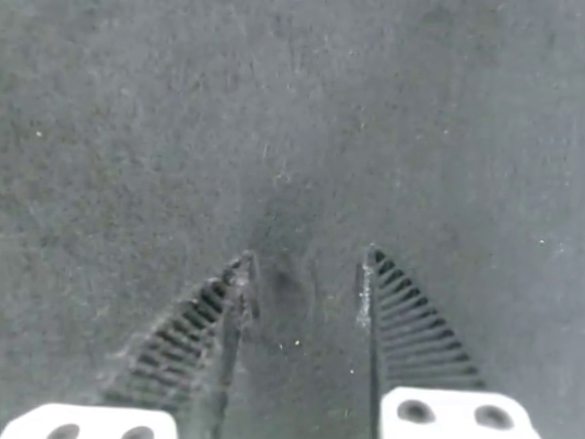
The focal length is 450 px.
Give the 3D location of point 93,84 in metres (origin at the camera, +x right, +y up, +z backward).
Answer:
(-0.054, 0.036, -0.123)

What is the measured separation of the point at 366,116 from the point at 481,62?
1.79 inches

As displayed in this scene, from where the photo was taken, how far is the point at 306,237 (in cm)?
14.8

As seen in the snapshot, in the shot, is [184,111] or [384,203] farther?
[384,203]

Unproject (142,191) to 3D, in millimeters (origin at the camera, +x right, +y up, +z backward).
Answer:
(-43, 8, -131)

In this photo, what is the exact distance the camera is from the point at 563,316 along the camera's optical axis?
0.18m

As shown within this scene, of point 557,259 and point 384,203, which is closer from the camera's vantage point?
point 384,203

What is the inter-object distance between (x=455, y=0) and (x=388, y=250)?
8.5 centimetres

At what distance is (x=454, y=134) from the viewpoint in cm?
15.6

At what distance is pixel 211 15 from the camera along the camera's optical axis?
128 millimetres

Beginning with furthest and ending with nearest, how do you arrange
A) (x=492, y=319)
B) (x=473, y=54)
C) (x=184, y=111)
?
(x=492, y=319), (x=473, y=54), (x=184, y=111)

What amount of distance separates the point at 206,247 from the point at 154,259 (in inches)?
0.61

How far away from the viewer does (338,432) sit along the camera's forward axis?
0.541 feet

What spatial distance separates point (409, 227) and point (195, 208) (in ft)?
0.24

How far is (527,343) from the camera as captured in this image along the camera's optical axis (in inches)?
7.16

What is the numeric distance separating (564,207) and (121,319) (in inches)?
6.39

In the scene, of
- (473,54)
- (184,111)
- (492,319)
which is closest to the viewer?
(184,111)

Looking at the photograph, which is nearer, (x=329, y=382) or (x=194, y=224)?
(x=194, y=224)

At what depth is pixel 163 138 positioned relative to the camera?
0.427 feet

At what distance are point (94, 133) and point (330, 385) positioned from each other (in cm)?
11.1

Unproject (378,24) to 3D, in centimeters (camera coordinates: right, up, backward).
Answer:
(2.7, 6.1, -14.2)

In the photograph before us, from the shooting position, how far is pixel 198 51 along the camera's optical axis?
0.13 meters

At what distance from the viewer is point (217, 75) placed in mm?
131
